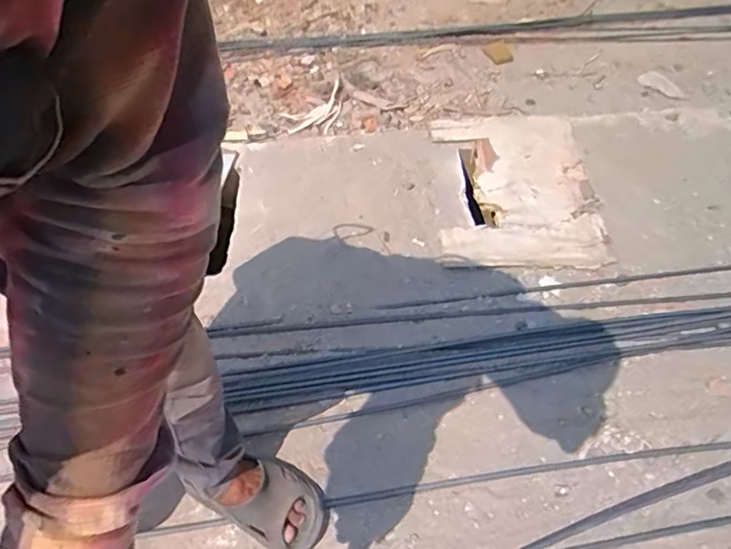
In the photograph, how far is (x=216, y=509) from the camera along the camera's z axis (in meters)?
0.857

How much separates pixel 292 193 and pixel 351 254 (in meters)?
0.261

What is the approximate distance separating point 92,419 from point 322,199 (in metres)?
1.009

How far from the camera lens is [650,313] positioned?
3.205ft

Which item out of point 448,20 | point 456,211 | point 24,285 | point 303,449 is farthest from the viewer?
point 448,20

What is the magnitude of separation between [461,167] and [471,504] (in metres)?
0.770

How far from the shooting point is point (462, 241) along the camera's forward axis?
1150 millimetres

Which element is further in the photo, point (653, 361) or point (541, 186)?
point (541, 186)

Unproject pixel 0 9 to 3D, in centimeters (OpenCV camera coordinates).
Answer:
(-11.8, -8.6, 18.5)

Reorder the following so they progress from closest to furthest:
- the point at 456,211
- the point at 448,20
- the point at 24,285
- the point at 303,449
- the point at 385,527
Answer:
the point at 24,285
the point at 385,527
the point at 303,449
the point at 456,211
the point at 448,20

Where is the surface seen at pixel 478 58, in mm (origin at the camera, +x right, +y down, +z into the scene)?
(332, -630, 1568)

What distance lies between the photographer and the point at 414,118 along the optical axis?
1427 millimetres

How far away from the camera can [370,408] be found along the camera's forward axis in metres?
0.953

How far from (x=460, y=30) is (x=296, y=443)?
1.321 meters

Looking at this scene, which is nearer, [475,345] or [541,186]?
[475,345]

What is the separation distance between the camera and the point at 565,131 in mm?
1283

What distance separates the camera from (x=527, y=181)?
1.240 m

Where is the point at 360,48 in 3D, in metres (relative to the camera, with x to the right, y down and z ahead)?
(-0.012, -0.683, 1.651)

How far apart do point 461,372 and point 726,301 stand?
508 millimetres

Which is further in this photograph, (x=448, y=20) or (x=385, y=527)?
(x=448, y=20)

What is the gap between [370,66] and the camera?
1.597m

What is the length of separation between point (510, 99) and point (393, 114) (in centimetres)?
31.5

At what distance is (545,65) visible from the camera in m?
1.482
